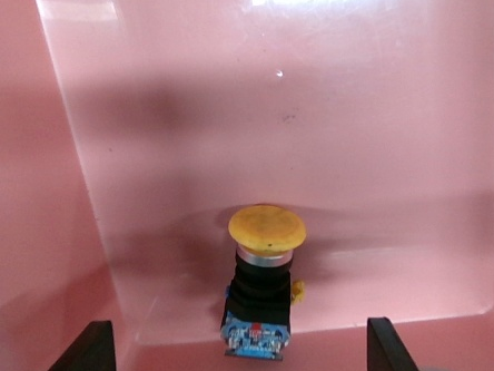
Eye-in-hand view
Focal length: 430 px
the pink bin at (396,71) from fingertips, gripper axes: 7 cm right; 10 cm up; 5 cm forward
